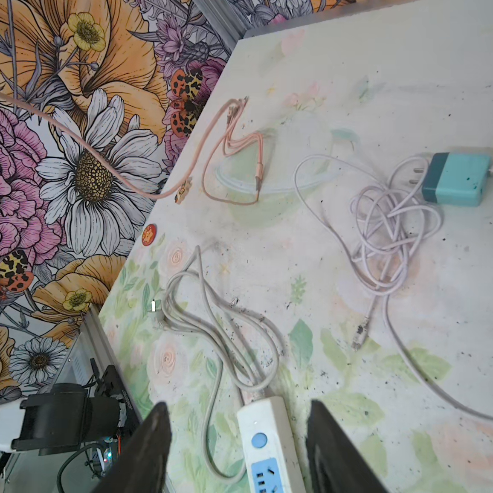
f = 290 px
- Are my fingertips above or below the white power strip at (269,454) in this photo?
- Above
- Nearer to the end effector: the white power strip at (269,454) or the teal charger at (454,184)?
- The white power strip
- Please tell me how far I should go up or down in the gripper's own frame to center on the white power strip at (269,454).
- Down: 21.7 cm
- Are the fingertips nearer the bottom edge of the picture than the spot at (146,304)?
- Yes
